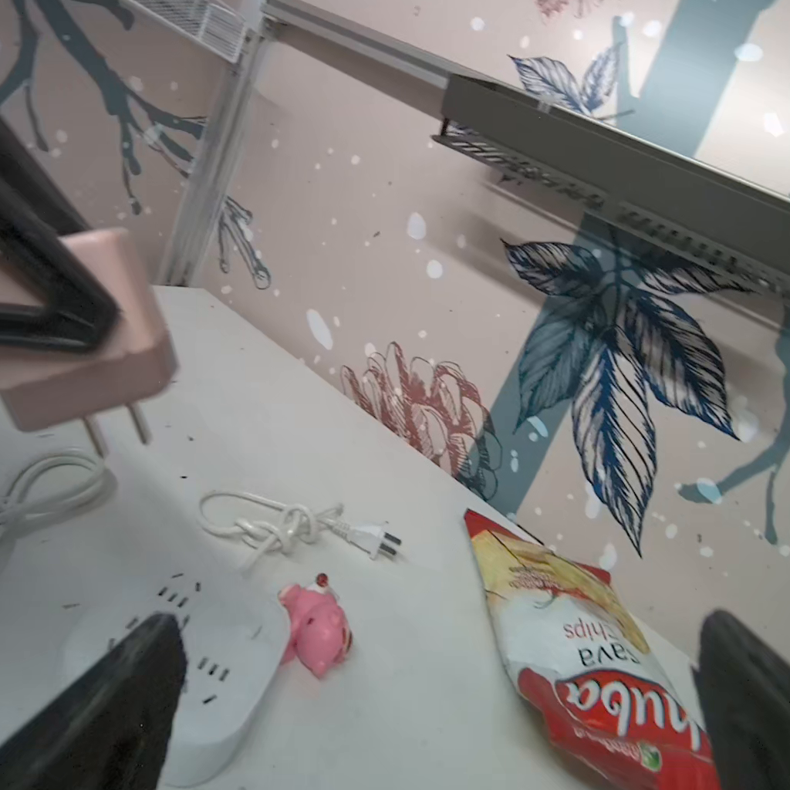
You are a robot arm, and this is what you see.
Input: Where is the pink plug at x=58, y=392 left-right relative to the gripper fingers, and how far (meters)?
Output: Left 0.103 m.
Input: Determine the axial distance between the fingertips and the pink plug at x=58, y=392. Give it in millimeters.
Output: About 61 mm.
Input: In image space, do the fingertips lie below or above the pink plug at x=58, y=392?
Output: Below.
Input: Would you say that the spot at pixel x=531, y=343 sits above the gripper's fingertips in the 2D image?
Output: Yes.
